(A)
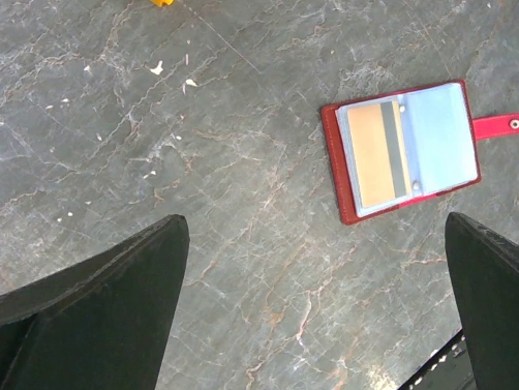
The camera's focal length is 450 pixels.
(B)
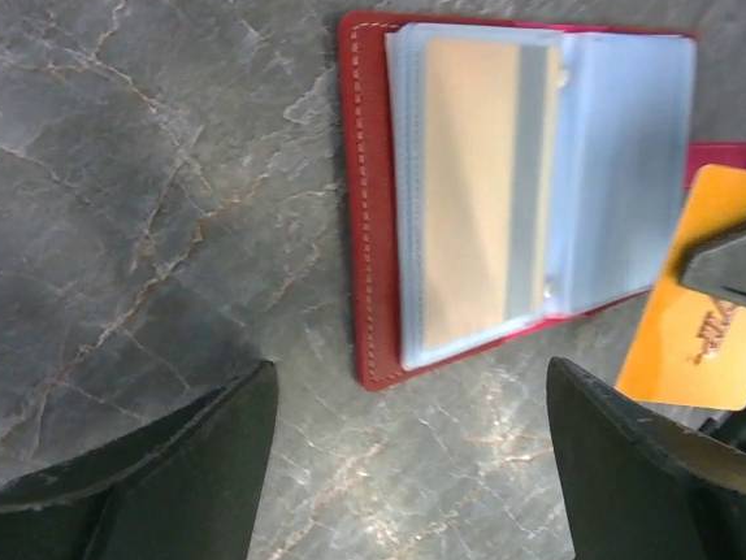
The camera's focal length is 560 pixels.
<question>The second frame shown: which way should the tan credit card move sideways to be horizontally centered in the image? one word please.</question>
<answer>Left</answer>
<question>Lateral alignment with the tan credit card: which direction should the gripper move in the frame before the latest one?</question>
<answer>Right</answer>
